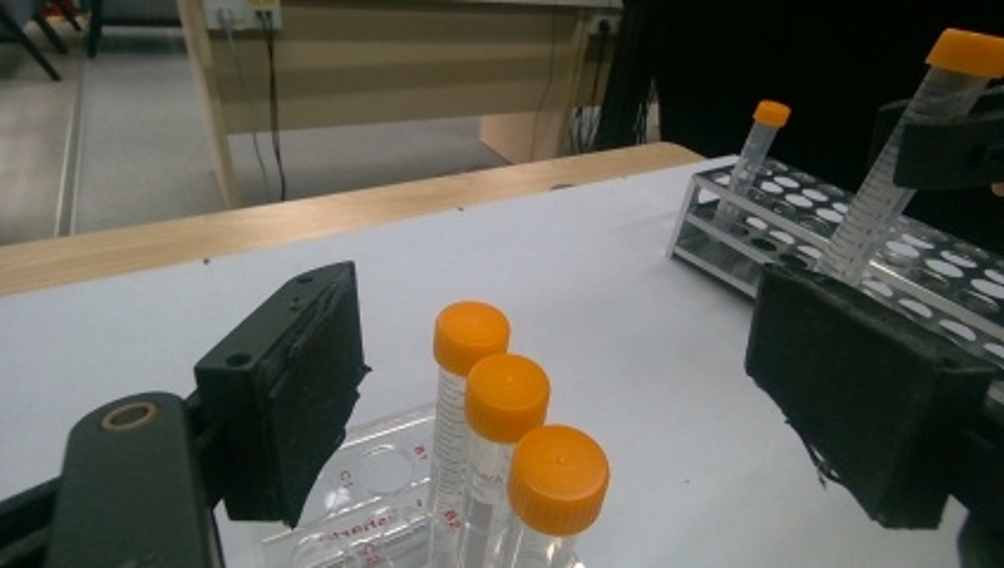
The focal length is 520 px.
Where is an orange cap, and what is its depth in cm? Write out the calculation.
Position in the image: (560, 476)
Endpoints: (549, 534), (567, 427)
Size in the image = sqrt((567 - 549)^2 + (534 - 427)^2) = 109 px
Physical size ≈ 2.2 cm
Depth = focal length * physical size / size in the image = 520 * 2.2 / 109 = 10.5 cm
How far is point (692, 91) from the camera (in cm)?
140.1
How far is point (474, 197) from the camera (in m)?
0.51
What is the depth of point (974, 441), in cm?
6.2
